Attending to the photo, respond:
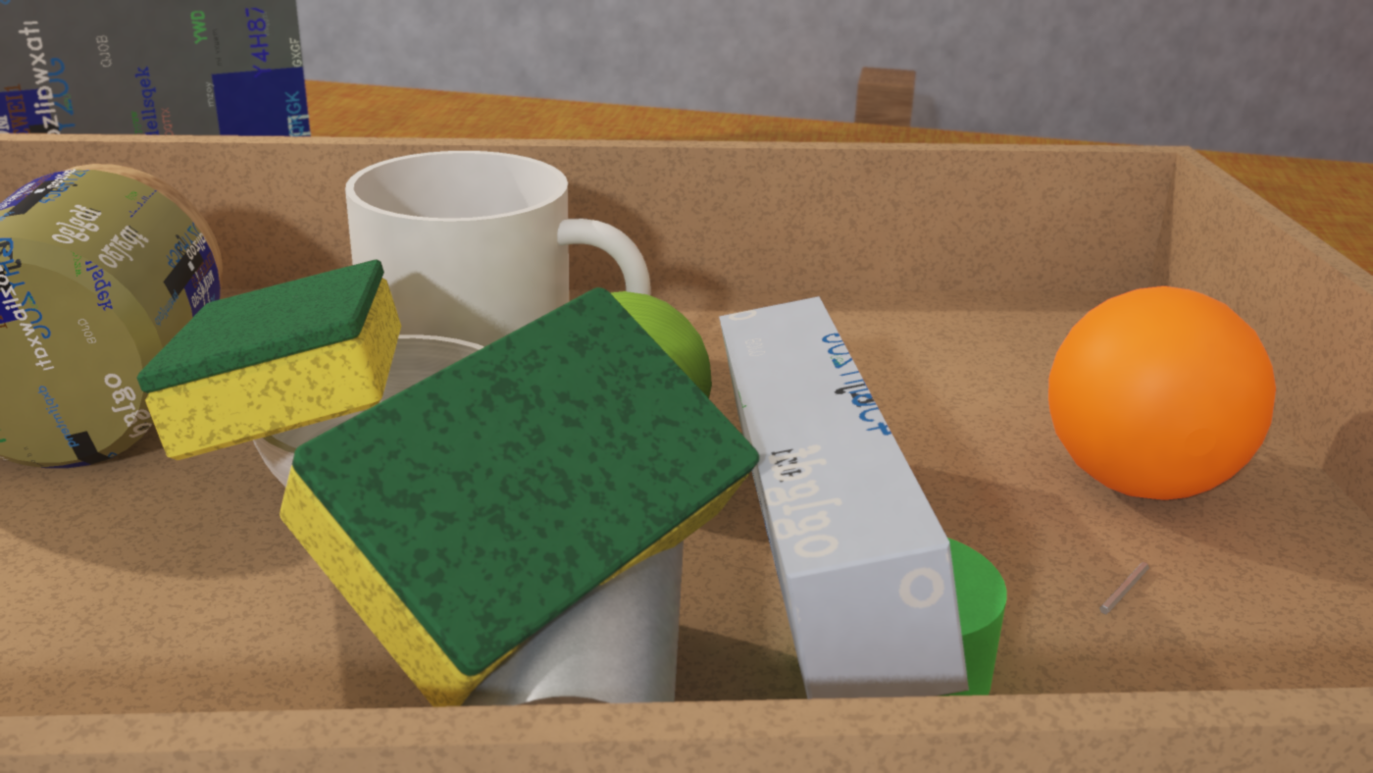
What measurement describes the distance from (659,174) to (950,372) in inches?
6.48

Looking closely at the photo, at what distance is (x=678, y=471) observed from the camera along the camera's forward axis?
327 millimetres

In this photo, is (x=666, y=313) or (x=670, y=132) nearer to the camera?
(x=666, y=313)

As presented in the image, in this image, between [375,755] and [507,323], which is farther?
[507,323]

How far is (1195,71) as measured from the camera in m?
3.296

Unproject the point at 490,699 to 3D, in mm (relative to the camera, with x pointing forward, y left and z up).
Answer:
(283, 44, -70)

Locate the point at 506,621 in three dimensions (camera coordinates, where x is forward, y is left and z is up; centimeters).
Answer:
(28.5, 4.0, -5.3)

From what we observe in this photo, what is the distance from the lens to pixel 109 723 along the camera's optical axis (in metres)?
0.245

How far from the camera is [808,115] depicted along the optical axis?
3010mm

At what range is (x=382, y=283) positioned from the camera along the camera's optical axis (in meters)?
0.444

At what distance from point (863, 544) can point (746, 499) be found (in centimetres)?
16.6

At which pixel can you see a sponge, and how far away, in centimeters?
(274,361), 36.1 centimeters

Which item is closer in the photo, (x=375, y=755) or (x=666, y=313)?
(x=375, y=755)

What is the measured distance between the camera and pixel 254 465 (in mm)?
467

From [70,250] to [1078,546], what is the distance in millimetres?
355

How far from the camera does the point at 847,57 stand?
2.975 m

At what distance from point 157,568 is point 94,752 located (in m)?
0.182

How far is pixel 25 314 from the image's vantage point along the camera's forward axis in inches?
16.79
